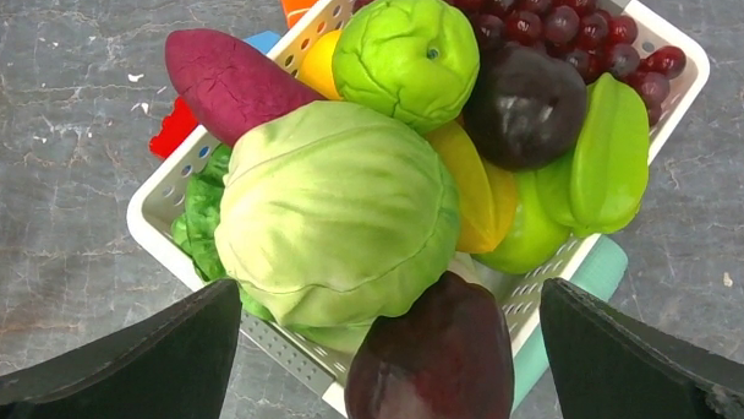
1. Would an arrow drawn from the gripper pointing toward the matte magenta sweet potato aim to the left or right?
Left.
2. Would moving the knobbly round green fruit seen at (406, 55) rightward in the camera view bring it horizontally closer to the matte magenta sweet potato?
No.
